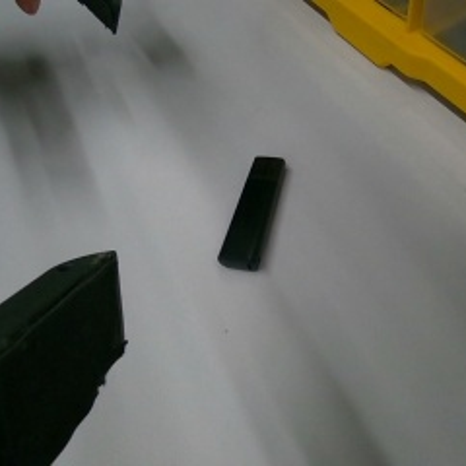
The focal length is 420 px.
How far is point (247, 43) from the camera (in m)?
0.285
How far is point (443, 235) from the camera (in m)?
0.187
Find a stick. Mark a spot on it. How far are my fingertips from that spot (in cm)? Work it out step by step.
Where the fingertips would meet: at (318, 257), depth ≈ 11.2 cm
Stick: at (253, 212), depth ≈ 19.6 cm
Forward = object depth - fingertip depth = 19.6 - 11.2 = 8.4 cm
Right of the fingertips ≈ -2.3 cm
Down from the fingertips ≈ -1.6 cm
Straight-line distance = √(forward² + right² + down²) = √(8.4² + (-2.3)² + (-1.6)²) = 8.9 cm
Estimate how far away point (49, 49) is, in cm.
31.1
